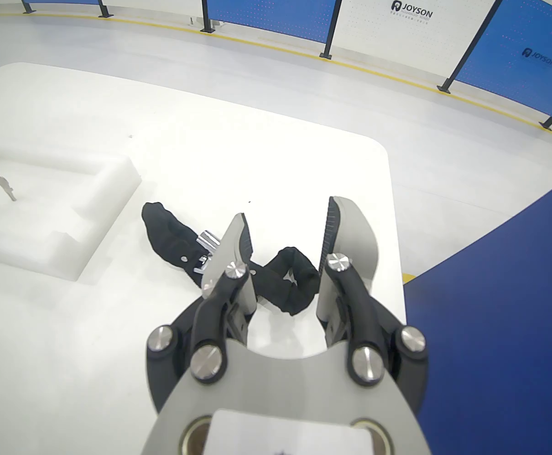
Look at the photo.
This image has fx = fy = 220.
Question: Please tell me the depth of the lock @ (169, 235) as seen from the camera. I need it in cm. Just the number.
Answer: 24.6

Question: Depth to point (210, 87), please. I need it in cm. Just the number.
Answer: 176.3

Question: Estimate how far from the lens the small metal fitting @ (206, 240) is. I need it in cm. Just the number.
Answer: 23.9

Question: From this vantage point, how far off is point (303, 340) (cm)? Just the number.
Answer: 23.6

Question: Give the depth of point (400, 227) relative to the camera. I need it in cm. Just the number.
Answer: 114.5

